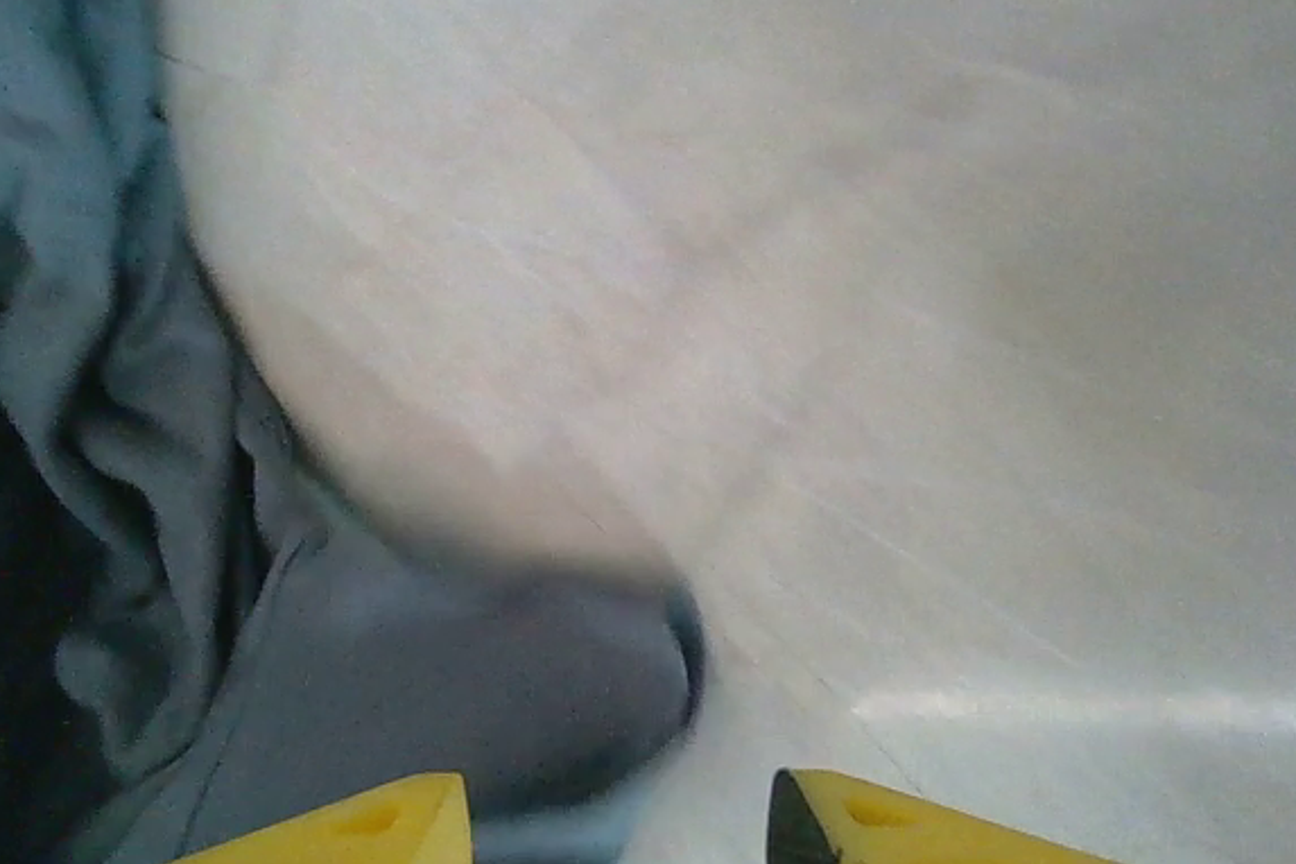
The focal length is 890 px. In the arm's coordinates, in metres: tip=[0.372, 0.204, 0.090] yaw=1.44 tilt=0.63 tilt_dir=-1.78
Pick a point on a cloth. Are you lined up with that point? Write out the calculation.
Cloth: pixel (154, 654)
Going straight down, the gripper lands at: (889, 537)
Error right in the image ≈ -0.192 m
Error up in the image ≈ -0.076 m
Image right, in the arm's axes = (cos(yaw), sin(yaw)) = (cos(1.44), sin(1.44)) = (0.130, 0.991)
Image up, in the arm's axes = (-sin(yaw), cos(yaw)) = (-0.991, 0.130)
Move = error right × image right + error up × image up = -0.192 × (0.130, 0.991) + (-0.076) × (-0.991, 0.130) = (0.050, -0.200) m
Goal = tip + move = (0.372, 0.204) + (0.050, -0.200) = (0.422, 0.004) m
Distance to move = √(0.050² + (-0.200)²) = 0.206 m
Lined up (within 0.02 m)? 0.206 ≥ 0.02, so no
